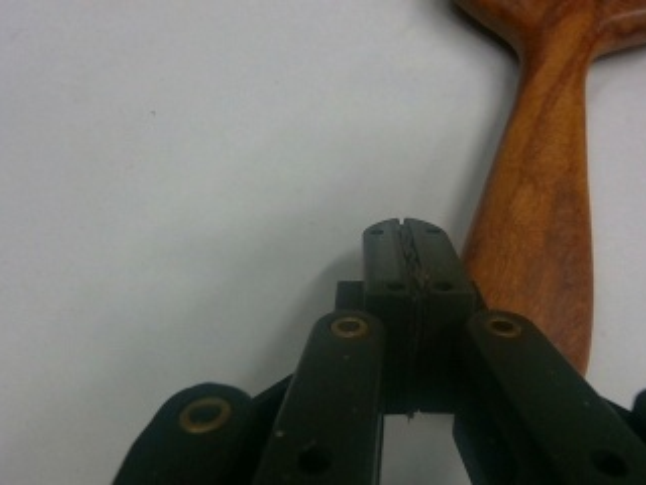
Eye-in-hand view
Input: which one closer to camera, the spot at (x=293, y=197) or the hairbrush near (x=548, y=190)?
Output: The hairbrush near (x=548, y=190).
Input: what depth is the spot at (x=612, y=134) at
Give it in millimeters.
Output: Close to 121 millimeters.
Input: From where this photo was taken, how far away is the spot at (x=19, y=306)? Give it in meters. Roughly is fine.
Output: 0.13 meters from the camera.
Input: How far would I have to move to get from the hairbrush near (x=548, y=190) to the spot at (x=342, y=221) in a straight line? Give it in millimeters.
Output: Approximately 54 millimeters.
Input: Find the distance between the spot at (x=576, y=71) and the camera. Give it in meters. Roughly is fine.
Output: It's roughly 0.11 meters from the lens.
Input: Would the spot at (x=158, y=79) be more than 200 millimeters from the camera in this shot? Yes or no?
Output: no
